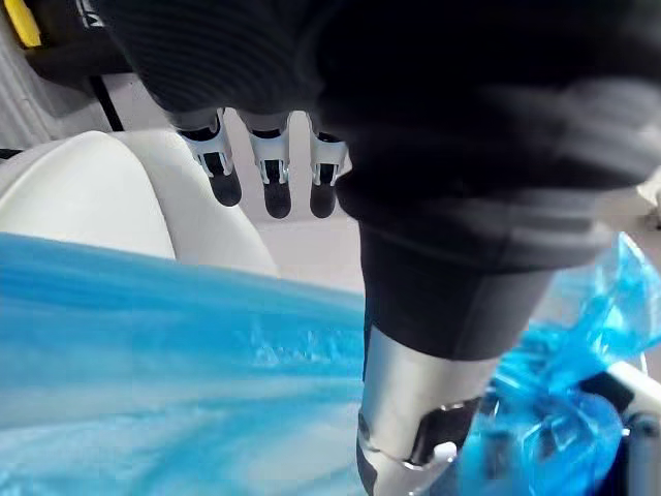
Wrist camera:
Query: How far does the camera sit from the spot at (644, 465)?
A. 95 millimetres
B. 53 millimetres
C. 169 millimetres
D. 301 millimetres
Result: C.
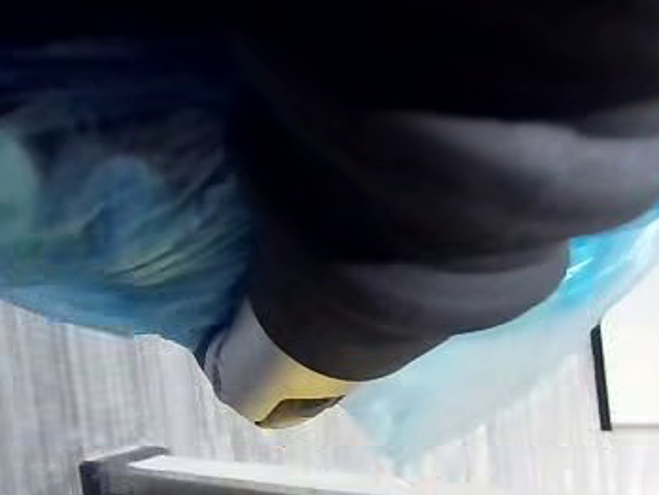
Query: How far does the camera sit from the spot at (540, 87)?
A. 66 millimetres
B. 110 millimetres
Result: A.
